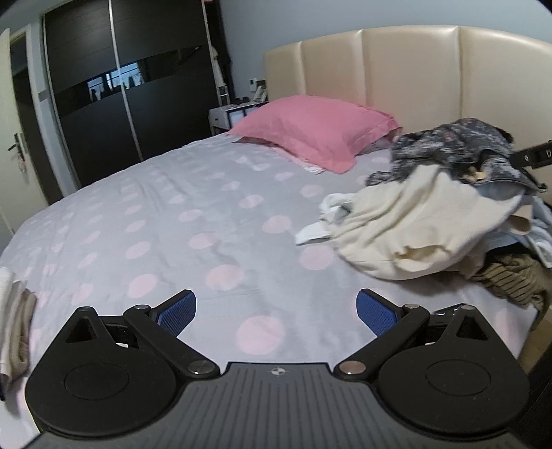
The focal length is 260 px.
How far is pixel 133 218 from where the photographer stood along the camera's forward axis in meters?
0.723

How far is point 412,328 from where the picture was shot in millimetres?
79

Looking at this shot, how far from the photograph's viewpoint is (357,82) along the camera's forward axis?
1.013 meters

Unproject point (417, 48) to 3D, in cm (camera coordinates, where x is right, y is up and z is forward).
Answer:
(51.5, 68.3, 66.8)

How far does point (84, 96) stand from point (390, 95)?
238.1 centimetres

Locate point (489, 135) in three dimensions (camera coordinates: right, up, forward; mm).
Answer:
(382, 178, 326)

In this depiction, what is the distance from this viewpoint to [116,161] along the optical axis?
6.499 feet

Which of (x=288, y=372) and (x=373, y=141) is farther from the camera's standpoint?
(x=373, y=141)

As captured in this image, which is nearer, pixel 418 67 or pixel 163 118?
pixel 418 67

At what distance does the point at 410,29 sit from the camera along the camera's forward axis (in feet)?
2.112

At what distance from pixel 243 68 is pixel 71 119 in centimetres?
166.2

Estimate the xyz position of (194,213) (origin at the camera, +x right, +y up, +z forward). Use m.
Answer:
(-0.227, 0.055, 0.684)

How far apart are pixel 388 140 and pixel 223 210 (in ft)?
2.226

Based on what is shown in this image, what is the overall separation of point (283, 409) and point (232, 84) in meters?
2.813

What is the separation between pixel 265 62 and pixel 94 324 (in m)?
1.956

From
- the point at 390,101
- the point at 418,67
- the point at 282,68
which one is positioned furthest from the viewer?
the point at 282,68

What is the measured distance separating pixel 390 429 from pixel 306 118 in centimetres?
102.5

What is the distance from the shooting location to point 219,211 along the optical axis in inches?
26.57

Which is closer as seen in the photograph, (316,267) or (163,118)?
(316,267)

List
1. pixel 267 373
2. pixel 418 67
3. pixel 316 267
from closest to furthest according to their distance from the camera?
pixel 267 373, pixel 316 267, pixel 418 67

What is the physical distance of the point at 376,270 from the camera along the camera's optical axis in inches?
15.33

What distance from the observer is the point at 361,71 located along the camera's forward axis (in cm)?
95.5

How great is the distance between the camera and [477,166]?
31.8cm
